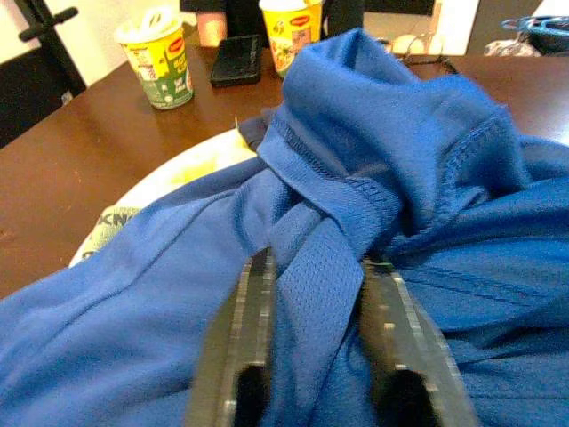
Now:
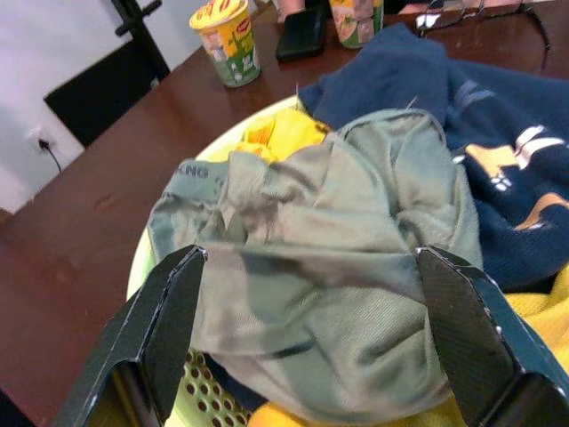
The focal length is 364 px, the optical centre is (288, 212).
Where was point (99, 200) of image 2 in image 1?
out of view
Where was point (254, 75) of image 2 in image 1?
[186, 98]
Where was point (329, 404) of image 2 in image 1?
out of view
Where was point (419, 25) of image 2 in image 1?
hidden
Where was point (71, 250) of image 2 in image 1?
out of view
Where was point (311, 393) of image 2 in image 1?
out of view
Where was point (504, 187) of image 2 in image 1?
moved
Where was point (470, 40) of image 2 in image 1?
hidden
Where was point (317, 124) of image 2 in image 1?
hidden
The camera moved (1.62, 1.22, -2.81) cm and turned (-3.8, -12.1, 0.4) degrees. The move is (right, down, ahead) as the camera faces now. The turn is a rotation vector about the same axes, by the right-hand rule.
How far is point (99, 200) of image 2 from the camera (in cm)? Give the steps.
Same point in image 1: out of view, so can't triangulate
Depth ~ 49.8 cm
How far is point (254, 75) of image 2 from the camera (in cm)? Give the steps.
Same point in image 1: (186, 98)
Lens distortion: small
With the camera's turn undone = (186, 98) rotated by (3.8, 12.1, -0.4) degrees = (263, 76)
Parallax in x = 263 - 254 = 9 px, too small to triangulate
Depth ~ 58.7 cm
